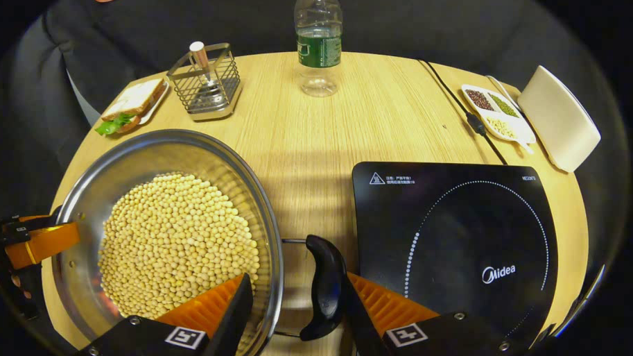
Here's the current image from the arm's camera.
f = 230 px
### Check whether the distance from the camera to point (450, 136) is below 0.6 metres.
yes

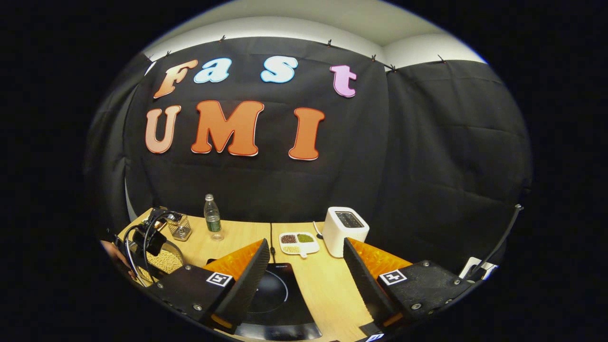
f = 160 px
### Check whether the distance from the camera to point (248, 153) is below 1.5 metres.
yes

